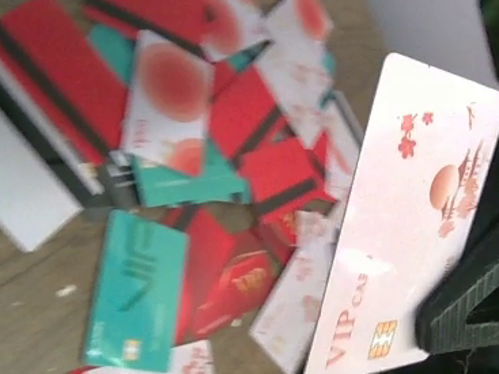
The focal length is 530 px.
### Taking depth into account, what's the distance between the red card at <36, 40> and the teal card at <132, 316>? Give it in millimetres. Use a full sentence.
From the red card at <36, 40> to the teal card at <132, 316> it is 157 millimetres.

### Next: overall length of the teal card at <132, 316>. Give it in millimetres. Use a full sentence.
The span of the teal card at <132, 316> along its longest direction is 84 millimetres.

### In this image, which is closer: the white VIP card at <435, 121> or the red card at <36, 40>? Use a full sentence.
For the white VIP card at <435, 121> versus the red card at <36, 40>, closer to the camera is the white VIP card.

### depth from camera for the teal card at <132, 316>
Give it in millimetres. Use a full sentence.
In camera coordinates, the teal card at <132, 316> has a depth of 299 millimetres.

